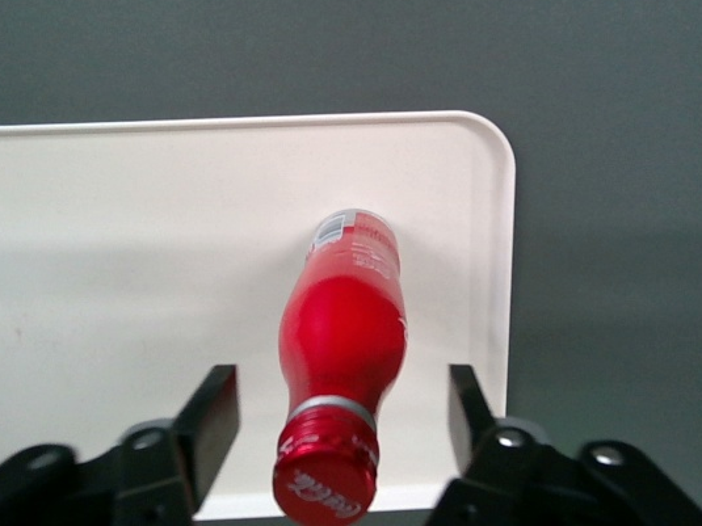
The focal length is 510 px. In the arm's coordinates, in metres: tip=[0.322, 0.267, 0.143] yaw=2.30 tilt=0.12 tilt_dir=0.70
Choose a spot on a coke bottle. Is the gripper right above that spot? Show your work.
Coke bottle: at (343, 349)
Going straight down, the gripper lands at: (336, 385)
Gap right in the image ≈ 0.002 m
Gap up in the image ≈ 0.011 m
Image right, in the arm's axes = (cos(yaw), sin(yaw)) = (cos(2.30), sin(2.30)) = (-0.666, 0.746)
Image up, in the arm's axes = (-sin(yaw), cos(yaw)) = (-0.746, -0.666)
Move = gap right × image right + gap up × image up = 0.002 × (-0.666, 0.746) + 0.011 × (-0.746, -0.666) = (-0.010, -0.006) m
Goal = tip + move = (0.322, 0.267) + (-0.010, -0.006) = (0.312, 0.261) m
Distance to move = √((-0.010)² + (-0.006)²) = 0.012 m
Lined up (within 0.02 m)? 0.012 < 0.02, so yes
